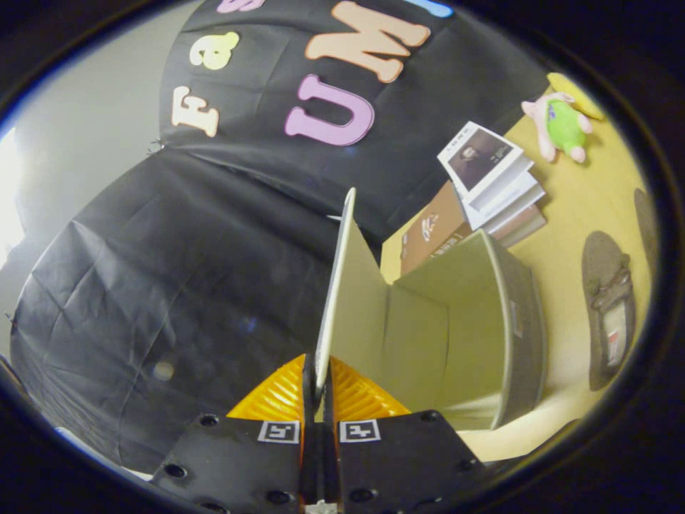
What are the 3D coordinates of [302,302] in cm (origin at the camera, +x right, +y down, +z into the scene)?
(-13.9, 18.1, 79.2)

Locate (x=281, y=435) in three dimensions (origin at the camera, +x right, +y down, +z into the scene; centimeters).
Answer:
(-1.9, 7.1, 5.5)

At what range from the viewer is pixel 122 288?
50.6 cm

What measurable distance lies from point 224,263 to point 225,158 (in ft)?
1.938

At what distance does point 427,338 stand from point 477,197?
307 millimetres

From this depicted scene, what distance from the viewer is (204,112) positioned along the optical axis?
66.8 centimetres

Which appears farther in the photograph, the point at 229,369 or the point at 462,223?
the point at 229,369

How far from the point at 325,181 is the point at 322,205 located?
0.132 meters

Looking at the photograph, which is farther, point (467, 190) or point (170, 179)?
point (170, 179)

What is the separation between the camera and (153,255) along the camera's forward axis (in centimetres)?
62.0

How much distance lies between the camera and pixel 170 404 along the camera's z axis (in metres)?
0.397

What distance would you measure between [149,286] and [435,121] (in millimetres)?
1138

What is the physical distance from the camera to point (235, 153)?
0.866 m

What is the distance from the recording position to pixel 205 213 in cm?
80.1

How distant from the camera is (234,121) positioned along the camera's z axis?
720 millimetres

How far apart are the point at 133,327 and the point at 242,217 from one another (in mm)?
635

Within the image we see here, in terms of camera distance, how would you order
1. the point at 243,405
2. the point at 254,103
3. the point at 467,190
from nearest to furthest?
the point at 243,405
the point at 467,190
the point at 254,103

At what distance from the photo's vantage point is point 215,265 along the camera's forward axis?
71.9cm

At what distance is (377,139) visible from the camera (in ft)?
2.419

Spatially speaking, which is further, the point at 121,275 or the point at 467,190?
the point at 121,275

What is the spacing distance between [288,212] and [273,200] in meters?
0.090

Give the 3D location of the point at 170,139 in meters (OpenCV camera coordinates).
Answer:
(-0.830, -0.697, 0.785)

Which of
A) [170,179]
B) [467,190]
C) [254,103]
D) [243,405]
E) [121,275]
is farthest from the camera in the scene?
[170,179]
